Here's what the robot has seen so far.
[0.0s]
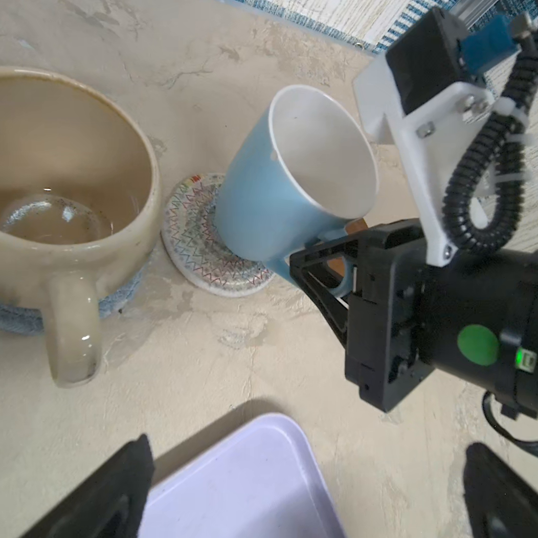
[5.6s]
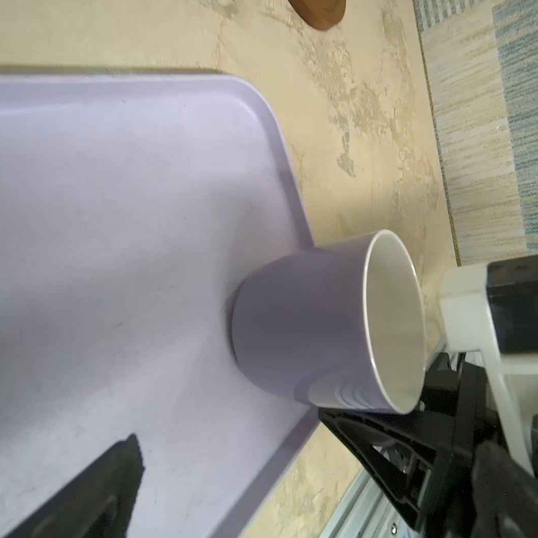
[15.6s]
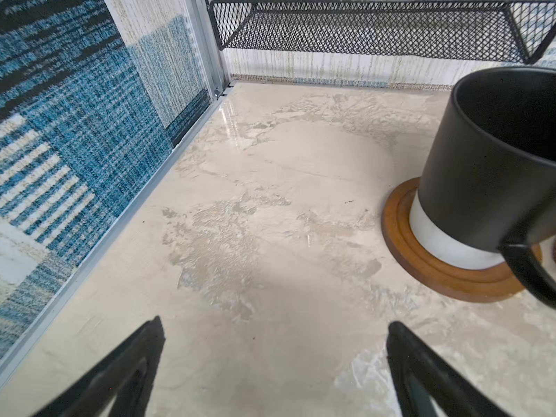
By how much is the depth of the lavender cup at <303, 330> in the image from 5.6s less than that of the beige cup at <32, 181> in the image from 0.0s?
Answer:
2.9 cm.
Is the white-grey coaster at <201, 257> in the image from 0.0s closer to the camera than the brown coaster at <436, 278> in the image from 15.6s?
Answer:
Nope.
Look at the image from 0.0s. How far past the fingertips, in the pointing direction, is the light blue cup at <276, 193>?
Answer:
12.1 cm.
